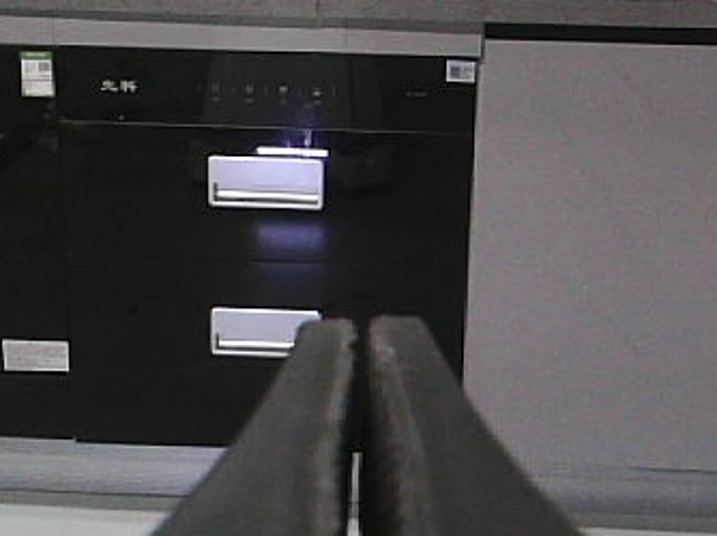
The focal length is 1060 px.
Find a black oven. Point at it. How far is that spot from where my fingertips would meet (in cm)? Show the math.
Where the fingertips would meet: at (362, 400), depth ~ 12.0 cm
Black oven: at (258, 191), depth ~ 153.7 cm
Forward = object depth - fingertip depth = 153.7 - 12.0 = 141.7 cm
Right of the fingertips ~ -14.9 cm
Down from the fingertips ~ 5.2 cm
Total distance = sqrt(forward**2 + right**2 + down**2) = sqrt(141.7**2 + (-14.9)**2 + 5.2**2) = 142.6 cm
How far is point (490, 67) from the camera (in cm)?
146.5
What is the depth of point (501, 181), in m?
1.511
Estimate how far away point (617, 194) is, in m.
1.508
